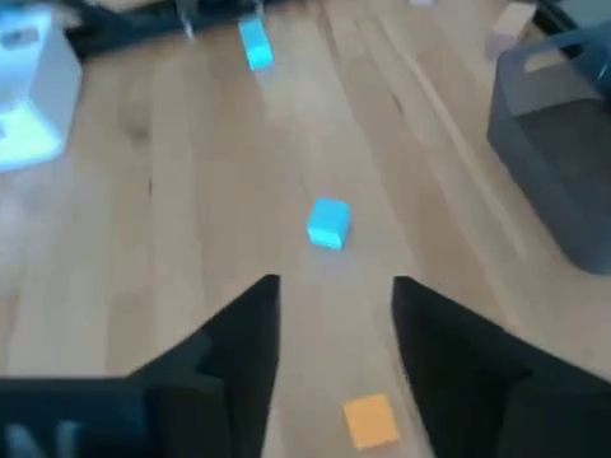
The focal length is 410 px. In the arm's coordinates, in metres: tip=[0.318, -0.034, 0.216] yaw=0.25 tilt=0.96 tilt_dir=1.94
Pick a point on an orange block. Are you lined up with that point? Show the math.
Orange block: at (369, 419)
Spot straight below the gripper: (359, 423)
Offset right in the image ≈ 0.008 m
Offset up in the image ≈ 0.002 m
Image right, in the arm's axes = (cos(yaw), sin(yaw)) = (cos(0.25), sin(0.25)) = (0.969, 0.247)
Image up, in the arm's axes = (-sin(yaw), cos(yaw)) = (-0.247, 0.969)
Move = offset right · image right + offset up · image up = 0.008 · (0.969, 0.247) + 0.002 · (-0.247, 0.969) = (0.007, 0.004) m
Target = tip + move = (0.318, -0.034) + (0.007, 0.004) = (0.325, -0.030) m
Length of the move = √(0.007² + 0.004²) = 0.008 m
Lined up (within 0.02 m)? 0.008 < 0.02, so yes
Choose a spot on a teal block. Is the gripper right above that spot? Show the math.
Teal block: at (327, 224)
Spot straight below the gripper: (359, 423)
Offset right in the image ≈ -0.013 m
Offset up in the image ≈ 0.159 m
Image right, in the arm's axes = (cos(yaw), sin(yaw)) = (cos(0.25), sin(0.25)) = (0.969, 0.247)
Image up, in the arm's axes = (-sin(yaw), cos(yaw)) = (-0.247, 0.969)
Move = offset right · image right + offset up · image up = -0.013 · (0.969, 0.247) + 0.159 · (-0.247, 0.969) = (-0.052, 0.151) m
Target = tip + move = (0.318, -0.034) + (-0.052, 0.151) = (0.266, 0.117) m
Length of the move = √((-0.052)² + 0.151²) = 0.160 m
Lined up (within 0.02 m)? 0.160 ≥ 0.02, so no
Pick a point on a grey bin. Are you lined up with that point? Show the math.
Grey bin: at (596, 127)
Spot straight below the gripper: (359, 423)
Offset right in the image ≈ 0.254 m
Offset up in the image ≈ 0.260 m
Image right, in the arm's axes = (cos(yaw), sin(yaw)) = (cos(0.25), sin(0.25)) = (0.969, 0.247)
Image up, in the arm's axes = (-sin(yaw), cos(yaw)) = (-0.247, 0.969)
Move = offset right · image right + offset up · image up = 0.254 · (0.969, 0.247) + 0.260 · (-0.247, 0.969) = (0.182, 0.315) m
Target = tip + move = (0.318, -0.034) + (0.182, 0.315) = (0.500, 0.281) m
Length of the move = √(0.182² + 0.315²) = 0.364 m
Lined up (within 0.02 m)? 0.364 ≥ 0.02, so no
